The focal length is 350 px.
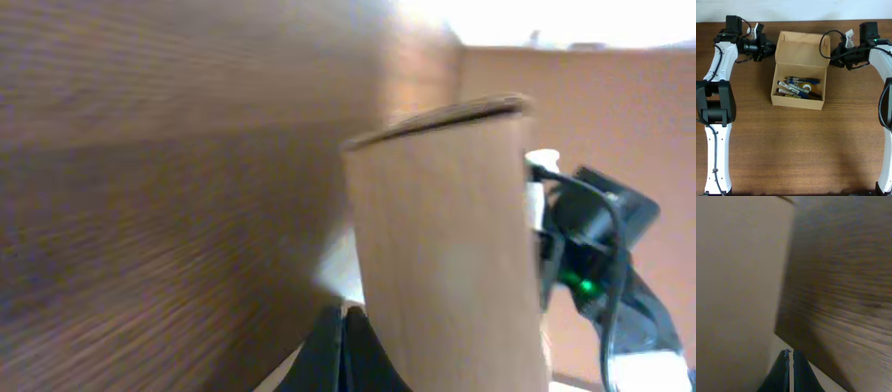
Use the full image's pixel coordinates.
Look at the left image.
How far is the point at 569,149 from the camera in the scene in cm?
70.7

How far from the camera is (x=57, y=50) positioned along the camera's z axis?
0.270 feet

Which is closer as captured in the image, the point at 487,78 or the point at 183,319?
the point at 183,319

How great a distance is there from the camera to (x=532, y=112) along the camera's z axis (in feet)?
2.367

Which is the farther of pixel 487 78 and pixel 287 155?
pixel 487 78

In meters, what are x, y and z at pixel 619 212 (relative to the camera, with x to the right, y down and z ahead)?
(0.236, 0.014, 0.305)

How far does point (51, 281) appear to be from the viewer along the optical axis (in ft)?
0.291

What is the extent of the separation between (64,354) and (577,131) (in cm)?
82.4

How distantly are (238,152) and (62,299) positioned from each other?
3.08 inches

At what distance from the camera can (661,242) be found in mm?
660

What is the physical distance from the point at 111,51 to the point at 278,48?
8.2 centimetres

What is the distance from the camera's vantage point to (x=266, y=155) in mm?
167

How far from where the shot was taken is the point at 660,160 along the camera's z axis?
2.156 ft

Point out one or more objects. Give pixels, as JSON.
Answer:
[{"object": "lid", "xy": [446, 239]}]

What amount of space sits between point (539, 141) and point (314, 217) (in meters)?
0.660

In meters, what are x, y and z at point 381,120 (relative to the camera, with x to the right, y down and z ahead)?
(0.029, -0.070, 0.323)

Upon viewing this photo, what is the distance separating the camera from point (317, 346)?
0.069 metres

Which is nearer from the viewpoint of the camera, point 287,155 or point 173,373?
point 173,373
